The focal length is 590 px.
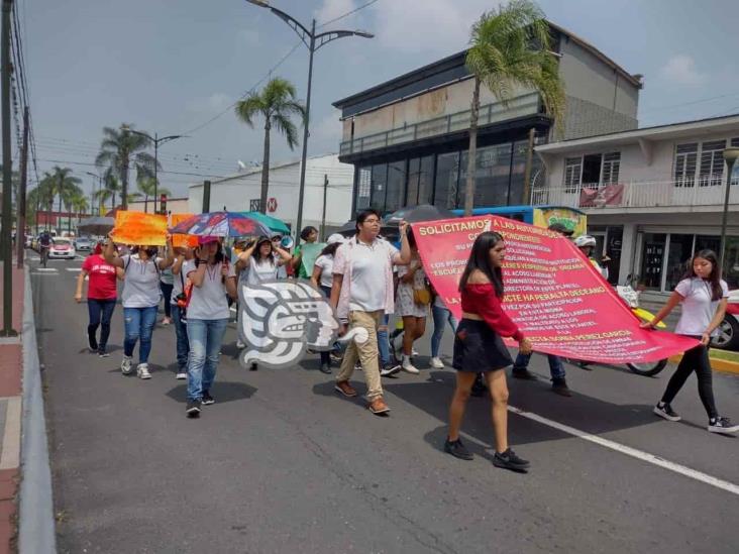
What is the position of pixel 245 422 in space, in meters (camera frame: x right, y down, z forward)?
(-1.10, 1.30, 5.23)

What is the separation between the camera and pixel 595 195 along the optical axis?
79.3ft

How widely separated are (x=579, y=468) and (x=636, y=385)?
3382 mm

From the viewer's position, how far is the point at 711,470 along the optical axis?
14.5 feet

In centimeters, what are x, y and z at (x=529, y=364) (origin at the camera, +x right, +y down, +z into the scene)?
(223, 123, 818)

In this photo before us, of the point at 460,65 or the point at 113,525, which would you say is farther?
the point at 460,65

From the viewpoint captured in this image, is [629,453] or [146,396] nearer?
[629,453]

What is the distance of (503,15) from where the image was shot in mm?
16734

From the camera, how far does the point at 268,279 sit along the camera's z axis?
7711mm

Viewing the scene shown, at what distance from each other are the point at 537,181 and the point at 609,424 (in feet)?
74.6

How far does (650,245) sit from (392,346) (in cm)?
1901

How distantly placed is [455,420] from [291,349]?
99.2 inches

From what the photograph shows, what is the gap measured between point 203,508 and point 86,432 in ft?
6.19

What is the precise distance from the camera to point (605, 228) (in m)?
24.8

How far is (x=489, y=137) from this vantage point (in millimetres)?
28406

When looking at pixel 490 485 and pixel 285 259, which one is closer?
pixel 490 485

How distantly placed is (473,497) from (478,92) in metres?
15.8

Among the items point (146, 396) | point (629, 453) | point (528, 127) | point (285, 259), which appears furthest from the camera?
point (528, 127)

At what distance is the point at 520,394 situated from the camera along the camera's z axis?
6488 mm

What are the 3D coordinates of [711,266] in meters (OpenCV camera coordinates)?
(3.18, -0.09, 5.45)

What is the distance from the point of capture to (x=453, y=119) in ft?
98.9

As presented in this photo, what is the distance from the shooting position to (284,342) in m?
6.43

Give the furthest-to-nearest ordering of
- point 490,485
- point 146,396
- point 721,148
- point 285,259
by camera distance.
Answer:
1. point 721,148
2. point 285,259
3. point 146,396
4. point 490,485
